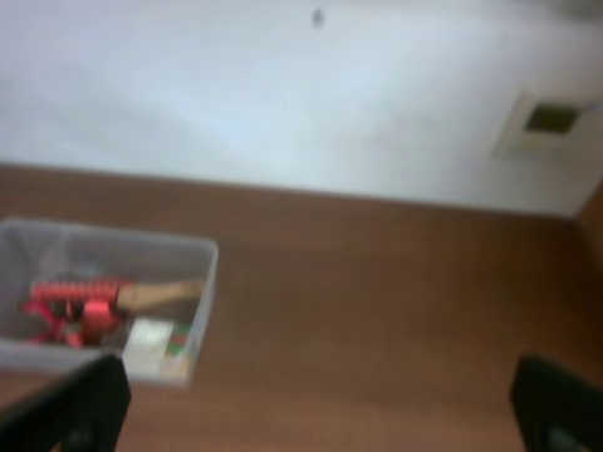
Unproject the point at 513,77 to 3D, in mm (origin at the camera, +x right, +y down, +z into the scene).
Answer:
(338, -237, 632)

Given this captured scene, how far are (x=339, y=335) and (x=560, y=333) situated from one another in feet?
1.182

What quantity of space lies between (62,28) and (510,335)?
847 mm

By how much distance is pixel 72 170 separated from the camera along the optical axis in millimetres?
827

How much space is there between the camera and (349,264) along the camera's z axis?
70.6 cm

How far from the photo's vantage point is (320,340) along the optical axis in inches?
23.80

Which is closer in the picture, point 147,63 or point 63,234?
point 63,234

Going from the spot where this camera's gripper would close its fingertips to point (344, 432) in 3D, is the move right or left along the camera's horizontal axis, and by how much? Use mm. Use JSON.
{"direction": "right", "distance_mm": 52}

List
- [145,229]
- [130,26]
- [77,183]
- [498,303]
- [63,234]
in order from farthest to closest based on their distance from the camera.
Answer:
1. [77,183]
2. [145,229]
3. [498,303]
4. [130,26]
5. [63,234]

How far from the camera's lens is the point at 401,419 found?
0.532 meters

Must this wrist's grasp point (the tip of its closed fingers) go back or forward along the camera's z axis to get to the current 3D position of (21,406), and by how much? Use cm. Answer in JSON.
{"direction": "back", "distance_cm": 2.6}

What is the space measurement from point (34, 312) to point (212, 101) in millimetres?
426

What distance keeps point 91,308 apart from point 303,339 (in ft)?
1.022

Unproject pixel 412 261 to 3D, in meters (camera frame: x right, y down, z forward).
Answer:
(0.199, 0.064, 0.720)

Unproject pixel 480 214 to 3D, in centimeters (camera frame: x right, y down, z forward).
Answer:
(36.7, -2.4, 81.9)

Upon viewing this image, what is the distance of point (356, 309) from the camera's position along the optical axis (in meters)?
0.645

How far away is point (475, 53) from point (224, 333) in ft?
1.863

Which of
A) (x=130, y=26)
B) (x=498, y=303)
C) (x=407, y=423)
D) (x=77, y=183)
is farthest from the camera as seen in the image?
(x=77, y=183)

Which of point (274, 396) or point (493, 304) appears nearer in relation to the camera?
point (274, 396)

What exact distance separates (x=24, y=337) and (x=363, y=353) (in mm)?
479

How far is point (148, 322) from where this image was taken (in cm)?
57.4

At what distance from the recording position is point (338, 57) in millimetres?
632

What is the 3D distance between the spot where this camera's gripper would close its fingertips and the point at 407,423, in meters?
0.508

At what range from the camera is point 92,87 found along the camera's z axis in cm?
70.7

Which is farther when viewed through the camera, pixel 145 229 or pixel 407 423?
pixel 145 229

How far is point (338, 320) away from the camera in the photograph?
628mm

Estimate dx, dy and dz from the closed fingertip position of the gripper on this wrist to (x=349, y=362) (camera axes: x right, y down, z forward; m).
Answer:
(0.067, 0.162, 0.489)
